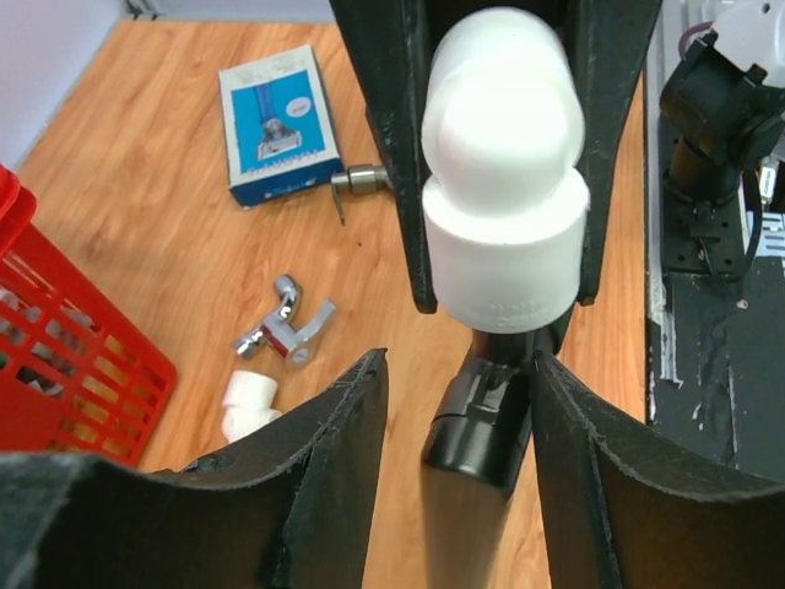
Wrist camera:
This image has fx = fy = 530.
Query: If the gripper moves right in the camera's view, relative to the white fitting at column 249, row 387 is it heading toward it or away from it?
Result: away from it
Query: If the gripper moved sideways into the white fitting, which side of the gripper, right or left, would trail behind the contact, as the camera sees it?
Result: right
